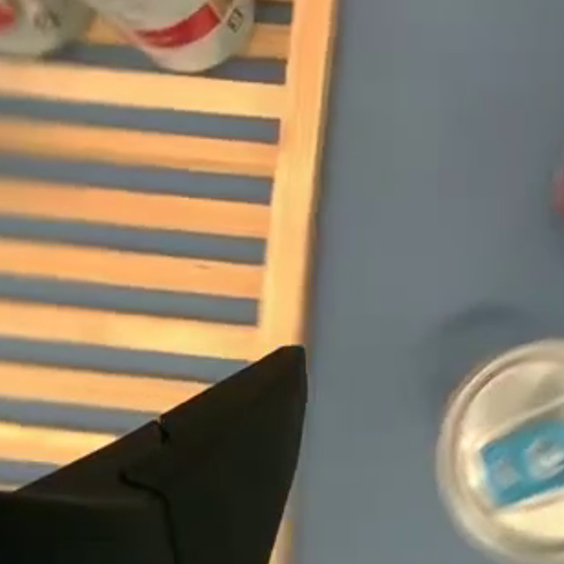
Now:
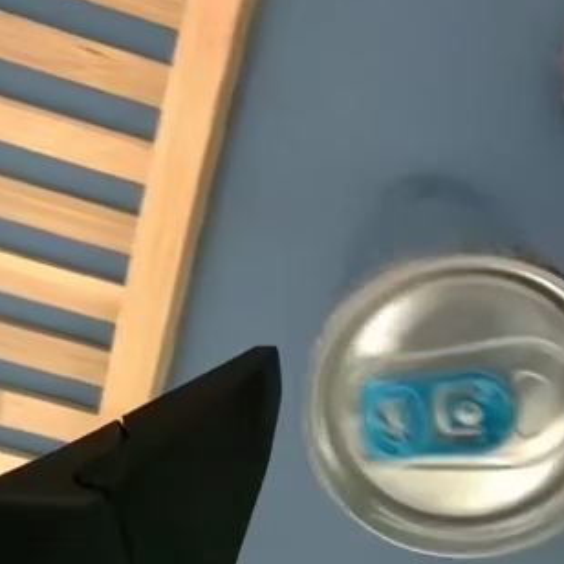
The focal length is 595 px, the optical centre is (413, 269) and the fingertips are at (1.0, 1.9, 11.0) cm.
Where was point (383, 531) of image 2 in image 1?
out of view
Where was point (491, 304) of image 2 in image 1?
[547, 377]
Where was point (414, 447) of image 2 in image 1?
[525, 490]
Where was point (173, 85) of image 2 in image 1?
[267, 279]
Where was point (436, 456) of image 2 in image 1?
[541, 494]
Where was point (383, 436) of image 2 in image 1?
[502, 487]
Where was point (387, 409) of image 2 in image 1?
[498, 466]
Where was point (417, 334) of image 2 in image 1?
[505, 407]
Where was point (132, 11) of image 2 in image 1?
[230, 233]
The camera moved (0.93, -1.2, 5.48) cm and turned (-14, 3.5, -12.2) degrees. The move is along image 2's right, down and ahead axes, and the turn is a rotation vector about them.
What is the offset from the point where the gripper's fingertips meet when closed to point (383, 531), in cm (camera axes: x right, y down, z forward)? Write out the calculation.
In image 1: out of view, so can't triangulate
Estimated depth: about 12.5 cm
Right of the camera = (x - centre x) * depth / focal length = (383 - 413) * 12.5 / 595 = -0.6 cm
Down from the camera = (y - centre y) * depth / focal length = (531 - 269) * 12.5 / 595 = 5.5 cm
Offset = (right, down, depth) - fingertips = (-0.6, 5.5, 12.5) - (1.0, 1.9, 11.0) = (-1.6, 3.6, 1.5) cm
Between the fingers? no
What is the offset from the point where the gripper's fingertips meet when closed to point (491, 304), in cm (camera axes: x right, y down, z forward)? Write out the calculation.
In image 1: (547, 377)
Lens distortion: small
Without the rotation = (547, 377) rotated by (14, -3.5, 12.2) degrees = (497, 252)
Parallax in y = 252 - 304 = -52 px
Pixels from centre = 252 - 269 = -17 px
Depth = (focal length * move down - pixels from centre * move ahead) / parallax = (595 * (-1.2) - (-17) * 5.48) / (-52) = (-714 - (-93.16)) / (-52) = -620.84 / (-52) = 11.9 cm
Right of the camera = (x - centre x) * depth / focal length = (491 - 413) * 11.9 / 595 = 1.6 cm
Down from the camera = (y - centre y) * depth / focal length = (304 - 269) * 11.9 / 595 = 0.7 cm
Offset = (right, down, depth) - fingertips = (1.6, 0.7, 11.9) - (1.0, 1.9, 11.0) = (0.6, -1.2, 0.9) cm
Between the fingers? maybe
